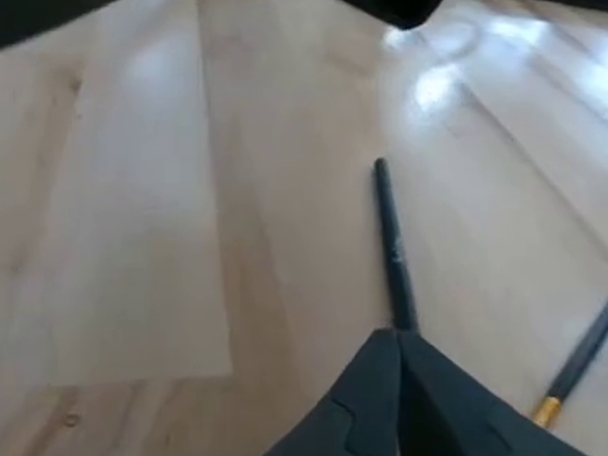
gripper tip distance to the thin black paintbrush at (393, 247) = 6.0 cm
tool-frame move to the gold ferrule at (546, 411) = Right by 3.7 cm, down by 2.1 cm, forward by 1.4 cm
